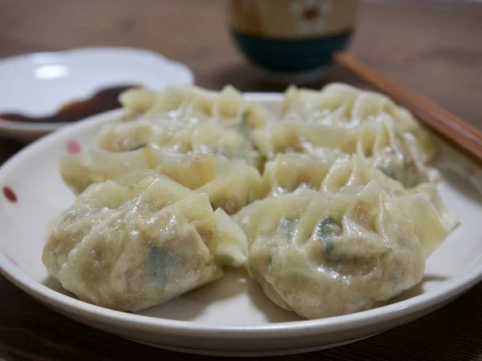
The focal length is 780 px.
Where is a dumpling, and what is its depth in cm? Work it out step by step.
Location: (341, 247)
Opposite edges: (249, 257), (447, 234)
Size in pixels = √((447 − 249)² + (257 − 234)²) = 199 px
Physical size ≈ 7.5 cm
Depth = focal length × physical size / size in pixels = 780 × 7.5 / 199 = 29.4 cm
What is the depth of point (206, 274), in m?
0.30
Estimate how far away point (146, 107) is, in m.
0.39
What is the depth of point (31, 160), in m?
0.37
